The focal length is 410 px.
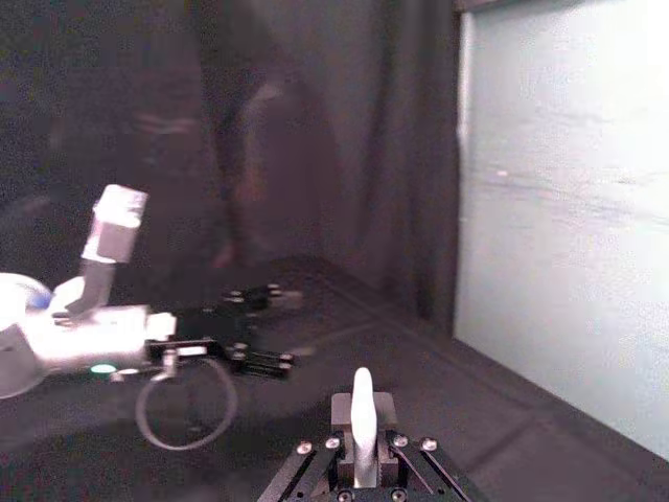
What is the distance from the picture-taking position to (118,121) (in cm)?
67.6

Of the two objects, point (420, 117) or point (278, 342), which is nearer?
point (278, 342)

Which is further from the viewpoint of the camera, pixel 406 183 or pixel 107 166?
pixel 406 183

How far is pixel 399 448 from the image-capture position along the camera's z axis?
122 millimetres

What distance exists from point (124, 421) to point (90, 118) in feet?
1.586

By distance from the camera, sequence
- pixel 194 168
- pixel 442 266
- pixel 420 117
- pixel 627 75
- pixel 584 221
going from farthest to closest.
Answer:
pixel 442 266, pixel 420 117, pixel 194 168, pixel 584 221, pixel 627 75

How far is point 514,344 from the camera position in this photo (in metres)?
0.861

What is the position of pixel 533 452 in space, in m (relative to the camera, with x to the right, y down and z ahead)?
(0.196, 0.197, 0.401)

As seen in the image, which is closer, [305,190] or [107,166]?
[107,166]

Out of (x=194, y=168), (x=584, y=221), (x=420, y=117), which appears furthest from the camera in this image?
(x=420, y=117)

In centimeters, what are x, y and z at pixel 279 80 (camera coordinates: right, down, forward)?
(-9.8, -31.0, 74.2)

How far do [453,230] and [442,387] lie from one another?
46.3 cm

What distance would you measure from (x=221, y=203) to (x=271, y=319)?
0.270 meters

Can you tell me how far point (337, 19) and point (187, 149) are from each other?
0.353 metres

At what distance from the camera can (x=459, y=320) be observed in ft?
3.223

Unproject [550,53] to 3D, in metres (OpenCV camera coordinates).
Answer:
(0.348, -0.318, 0.655)

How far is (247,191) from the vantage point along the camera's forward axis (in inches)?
31.20

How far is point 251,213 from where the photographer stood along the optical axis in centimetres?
80.9

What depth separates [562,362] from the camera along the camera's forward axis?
2.538 ft

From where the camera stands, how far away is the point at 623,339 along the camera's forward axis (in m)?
0.668

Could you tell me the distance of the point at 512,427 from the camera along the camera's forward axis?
0.432 m

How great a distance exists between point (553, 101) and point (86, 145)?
771mm

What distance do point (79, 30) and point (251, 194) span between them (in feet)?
1.196
